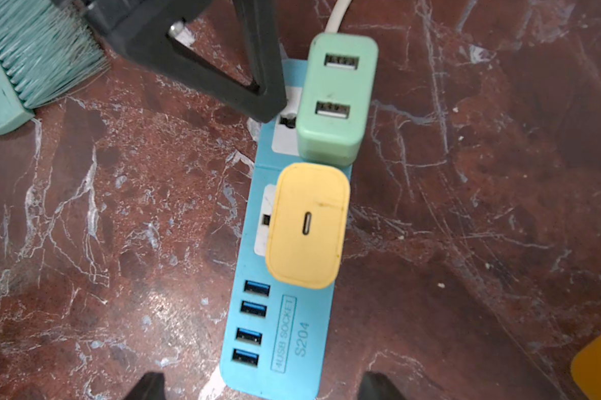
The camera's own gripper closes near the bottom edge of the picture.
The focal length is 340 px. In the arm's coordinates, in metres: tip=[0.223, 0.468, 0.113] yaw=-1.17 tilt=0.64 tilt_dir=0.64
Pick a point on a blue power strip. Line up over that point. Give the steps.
Blue power strip: at (270, 363)
Spot straight below the gripper: (288, 329)
Offset right in the picture ≈ -0.009 m
Offset up in the picture ≈ -0.014 m
Picture right, in the arm's axes = (cos(yaw), sin(yaw)) = (cos(-1.17), sin(-1.17)) = (0.390, -0.921)
Picture up, in the arm's axes = (-sin(yaw), cos(yaw)) = (0.921, 0.390)
Move = offset right × picture right + offset up × picture up = -0.009 × (0.390, -0.921) + (-0.014) × (0.921, 0.390) = (-0.016, 0.003) m
New position = tip + move = (0.223, 0.468) + (-0.016, 0.003) = (0.207, 0.471) m
Length of the move = √((-0.016)² + 0.003²) = 0.016 m
Lined up before the move (within 0.02 m)? 0.016 < 0.02, so yes
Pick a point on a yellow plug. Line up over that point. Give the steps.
Yellow plug: at (308, 222)
Spot straight below the gripper: (288, 329)
Offset right in the picture ≈ 0.012 m
Offset up in the picture ≈ 0.045 m
Picture right, in the arm's axes = (cos(yaw), sin(yaw)) = (cos(-1.17), sin(-1.17)) = (0.390, -0.921)
Picture up, in the arm's axes = (-sin(yaw), cos(yaw)) = (0.921, 0.390)
Move = offset right × picture right + offset up × picture up = 0.012 × (0.390, -0.921) + 0.045 × (0.921, 0.390) = (0.046, 0.006) m
New position = tip + move = (0.223, 0.468) + (0.046, 0.006) = (0.269, 0.474) m
Length of the move = √(0.046² + 0.006²) = 0.046 m
Lined up before the move (within 0.02 m)? 0.046 ≥ 0.02, so no
